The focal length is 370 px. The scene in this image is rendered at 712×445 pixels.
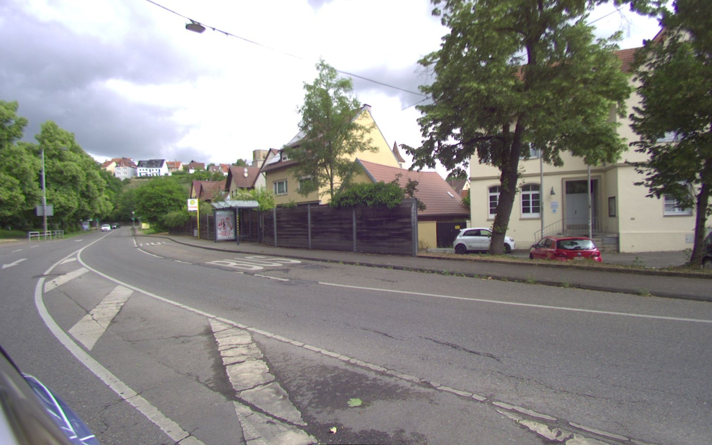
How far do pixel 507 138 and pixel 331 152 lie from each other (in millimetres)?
7432

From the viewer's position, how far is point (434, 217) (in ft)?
96.3

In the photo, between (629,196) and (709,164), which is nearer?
(709,164)

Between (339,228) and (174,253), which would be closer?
(339,228)

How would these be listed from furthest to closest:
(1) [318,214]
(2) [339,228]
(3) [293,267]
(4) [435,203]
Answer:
(4) [435,203] → (1) [318,214] → (2) [339,228] → (3) [293,267]

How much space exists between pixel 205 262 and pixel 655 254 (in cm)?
2133

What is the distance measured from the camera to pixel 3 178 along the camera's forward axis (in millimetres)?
32996

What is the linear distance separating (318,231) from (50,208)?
1687 inches

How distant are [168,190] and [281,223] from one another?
3517 centimetres

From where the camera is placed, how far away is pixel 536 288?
7994mm

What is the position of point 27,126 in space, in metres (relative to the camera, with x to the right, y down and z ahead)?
(-31.07, -8.89, 35.59)

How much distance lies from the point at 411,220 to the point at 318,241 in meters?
5.31

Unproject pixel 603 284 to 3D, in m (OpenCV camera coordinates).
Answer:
(5.23, 1.27, 7.67)

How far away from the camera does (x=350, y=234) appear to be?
1555 centimetres

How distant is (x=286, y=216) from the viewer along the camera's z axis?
19.0m

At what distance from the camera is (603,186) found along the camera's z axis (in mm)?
22037

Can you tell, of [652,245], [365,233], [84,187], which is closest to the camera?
[365,233]

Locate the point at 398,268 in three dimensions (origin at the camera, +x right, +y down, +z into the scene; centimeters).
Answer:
(144, 140, 1122)

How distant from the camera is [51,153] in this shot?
4857 centimetres

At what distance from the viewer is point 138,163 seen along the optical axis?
117 ft

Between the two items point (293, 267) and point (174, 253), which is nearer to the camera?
point (293, 267)

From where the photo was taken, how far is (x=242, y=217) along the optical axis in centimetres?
2595

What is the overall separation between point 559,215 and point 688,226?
235 inches
